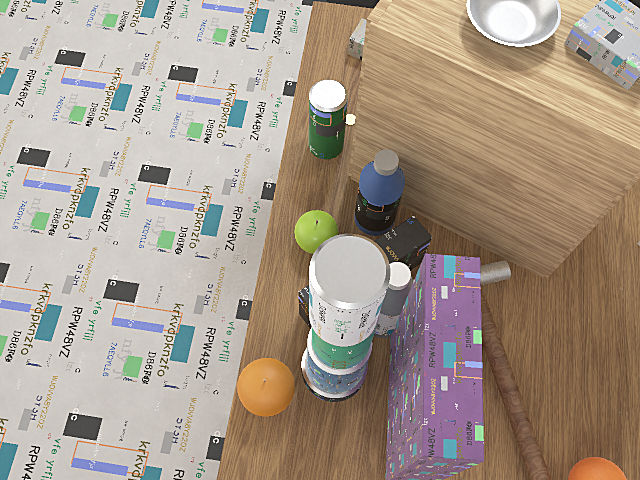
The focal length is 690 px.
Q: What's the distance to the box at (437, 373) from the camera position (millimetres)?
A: About 615 millimetres.
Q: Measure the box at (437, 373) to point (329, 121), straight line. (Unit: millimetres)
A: It comes to 443 millimetres.
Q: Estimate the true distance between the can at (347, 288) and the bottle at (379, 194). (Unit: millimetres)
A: About 353 millimetres.
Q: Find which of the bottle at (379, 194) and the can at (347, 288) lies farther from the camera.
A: The bottle is the farther one.
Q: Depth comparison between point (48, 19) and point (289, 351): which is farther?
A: The farther one is point (48, 19).
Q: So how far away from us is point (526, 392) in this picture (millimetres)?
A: 909 millimetres or so.
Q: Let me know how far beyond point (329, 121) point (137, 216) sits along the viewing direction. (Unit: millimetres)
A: The gap is 970 millimetres.
